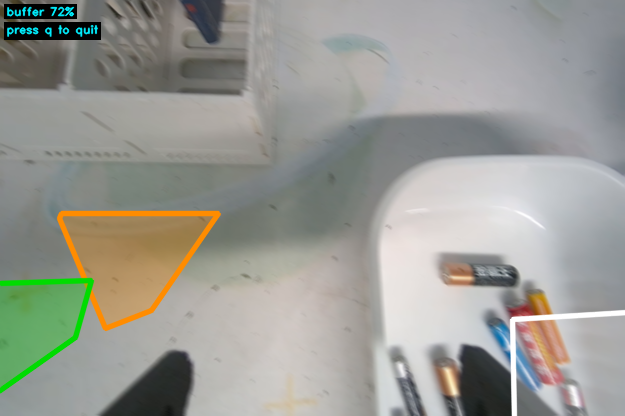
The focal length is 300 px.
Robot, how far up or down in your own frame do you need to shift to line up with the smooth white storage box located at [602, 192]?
0.4 centimetres up
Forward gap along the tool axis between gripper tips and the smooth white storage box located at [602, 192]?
roughly 9.1 centimetres
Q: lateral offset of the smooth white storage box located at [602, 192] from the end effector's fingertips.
16.2 centimetres to the right
